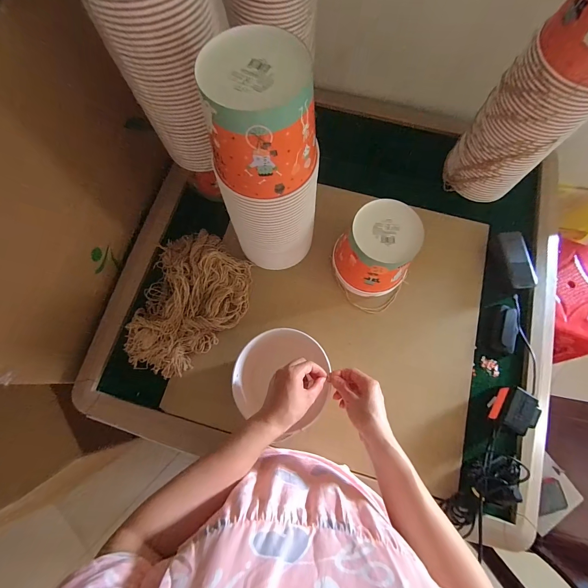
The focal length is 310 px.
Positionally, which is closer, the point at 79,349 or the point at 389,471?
the point at 389,471

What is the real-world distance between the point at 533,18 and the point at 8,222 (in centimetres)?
106.0

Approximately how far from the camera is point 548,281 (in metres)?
0.688

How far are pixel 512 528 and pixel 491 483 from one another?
4.21 inches

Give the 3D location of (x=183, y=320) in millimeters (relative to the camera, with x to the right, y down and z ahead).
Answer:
(-225, 54, 626)

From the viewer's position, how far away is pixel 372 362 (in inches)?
25.50

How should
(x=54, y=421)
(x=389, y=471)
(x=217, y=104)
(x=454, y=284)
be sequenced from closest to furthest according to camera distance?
(x=217, y=104) < (x=389, y=471) < (x=454, y=284) < (x=54, y=421)

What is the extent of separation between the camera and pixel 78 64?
20.00 inches

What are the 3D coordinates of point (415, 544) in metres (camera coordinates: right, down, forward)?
(0.145, 0.299, 0.366)

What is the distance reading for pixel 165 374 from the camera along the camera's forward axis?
0.625 m

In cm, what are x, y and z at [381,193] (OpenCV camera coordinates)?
(23.6, -27.0, 82.1)

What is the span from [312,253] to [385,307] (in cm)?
20.0

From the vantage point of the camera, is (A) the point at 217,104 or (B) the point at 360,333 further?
(B) the point at 360,333

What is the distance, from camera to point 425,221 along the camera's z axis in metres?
0.665

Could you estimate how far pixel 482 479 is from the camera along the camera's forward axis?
21.69 inches

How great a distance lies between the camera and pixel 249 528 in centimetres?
28.7

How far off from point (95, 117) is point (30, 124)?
0.433 ft

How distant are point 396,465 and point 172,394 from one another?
44.4 centimetres

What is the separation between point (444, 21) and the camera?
71.4cm

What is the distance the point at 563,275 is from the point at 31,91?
1.266m

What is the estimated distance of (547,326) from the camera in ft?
2.177

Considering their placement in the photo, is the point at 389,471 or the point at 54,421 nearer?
the point at 389,471

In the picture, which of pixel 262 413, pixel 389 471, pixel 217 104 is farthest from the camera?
pixel 262 413
